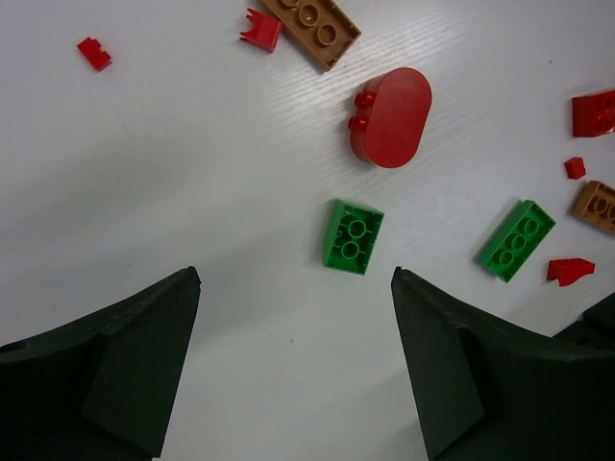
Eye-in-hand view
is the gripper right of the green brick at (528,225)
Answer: No
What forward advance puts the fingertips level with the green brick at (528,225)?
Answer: Looks like 11.9 cm.
